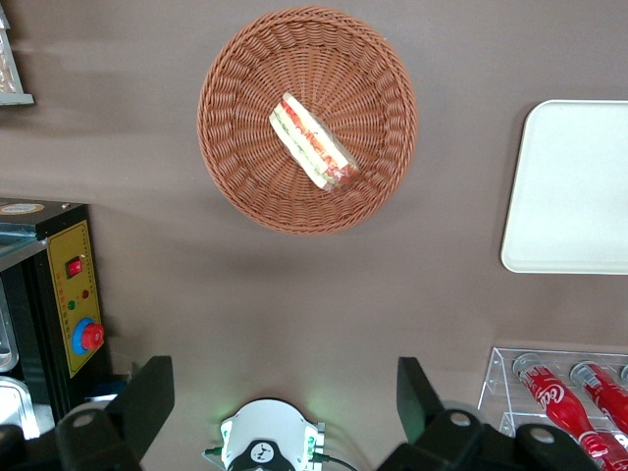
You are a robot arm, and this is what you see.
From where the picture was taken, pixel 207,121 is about 0.508 meters away.
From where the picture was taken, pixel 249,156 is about 0.561 meters away.
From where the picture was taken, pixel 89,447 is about 0.092 meters away.
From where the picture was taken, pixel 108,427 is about 0.103 meters away.
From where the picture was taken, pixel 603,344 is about 0.671 meters away.
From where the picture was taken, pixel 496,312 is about 0.654 meters away.
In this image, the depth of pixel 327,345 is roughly 0.685 meters.
